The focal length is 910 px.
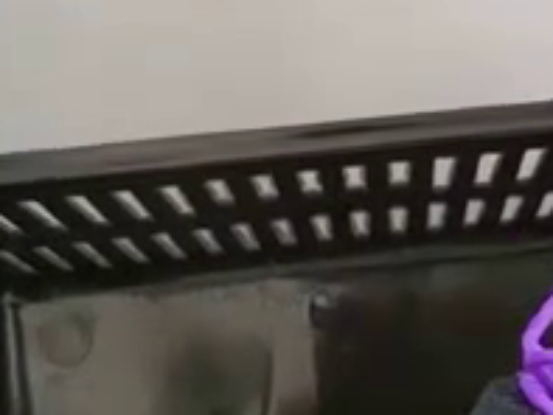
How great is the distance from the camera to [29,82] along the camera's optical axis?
198mm

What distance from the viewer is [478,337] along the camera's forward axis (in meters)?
0.181

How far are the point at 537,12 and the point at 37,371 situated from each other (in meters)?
0.126

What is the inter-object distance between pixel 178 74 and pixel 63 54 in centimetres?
2.4

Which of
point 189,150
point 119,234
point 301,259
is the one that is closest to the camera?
point 189,150

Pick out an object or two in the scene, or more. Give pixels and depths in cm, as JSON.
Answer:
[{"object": "black tray", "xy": [276, 175], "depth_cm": 14.1}]

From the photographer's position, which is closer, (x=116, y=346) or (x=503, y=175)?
(x=503, y=175)

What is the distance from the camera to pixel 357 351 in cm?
18.3

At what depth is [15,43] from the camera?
0.655 ft

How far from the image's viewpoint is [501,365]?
180 mm

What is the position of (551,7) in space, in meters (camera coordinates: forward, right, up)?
(0.191, 0.059, 0.043)

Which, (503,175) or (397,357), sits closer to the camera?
(503,175)

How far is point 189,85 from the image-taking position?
195 mm

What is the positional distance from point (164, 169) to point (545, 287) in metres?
0.087

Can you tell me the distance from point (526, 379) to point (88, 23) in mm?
133

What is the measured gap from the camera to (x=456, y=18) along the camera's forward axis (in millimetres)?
192

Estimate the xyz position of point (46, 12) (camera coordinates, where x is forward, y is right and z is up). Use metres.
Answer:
(0.200, -0.046, 0.040)

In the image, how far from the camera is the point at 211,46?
0.196 metres
